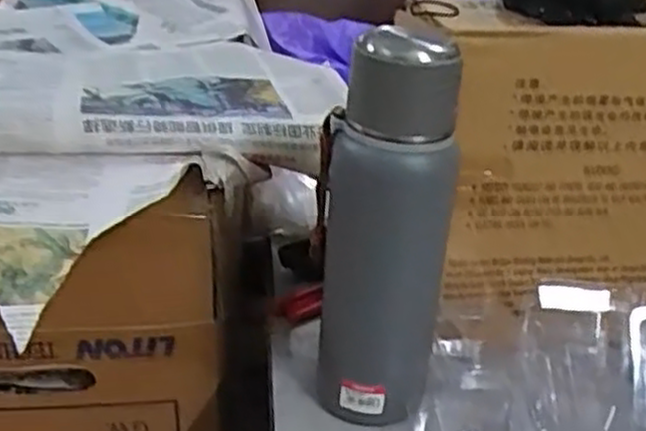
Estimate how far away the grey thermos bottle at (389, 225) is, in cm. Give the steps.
Endpoints: (410, 27), (354, 424)
Real size ≈ 27.1 cm
Size in pixels = √((410 - 354)² + (424 - 27)²) = 401 px
Focal length ≈ 790 px
Distance = focal length × real size / size in pixels = 790 × 27.1 / 401 = 53.4 cm
